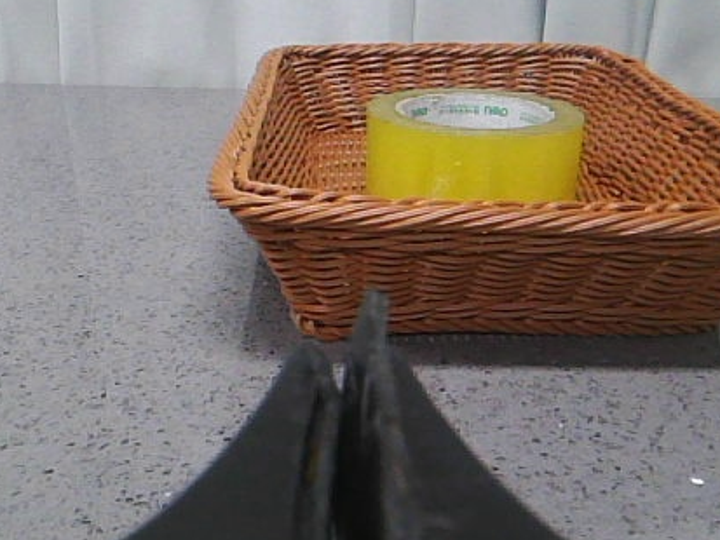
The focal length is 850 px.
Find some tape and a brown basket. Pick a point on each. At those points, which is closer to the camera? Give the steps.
Tape: at (469, 145), depth ≈ 39.4 cm
Brown basket: at (694, 211), depth ≈ 29.9 cm
Depths: 29.9 < 39.4
Closer to the camera: brown basket
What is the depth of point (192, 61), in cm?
77.8
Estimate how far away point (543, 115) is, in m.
0.454
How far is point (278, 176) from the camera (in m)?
0.410
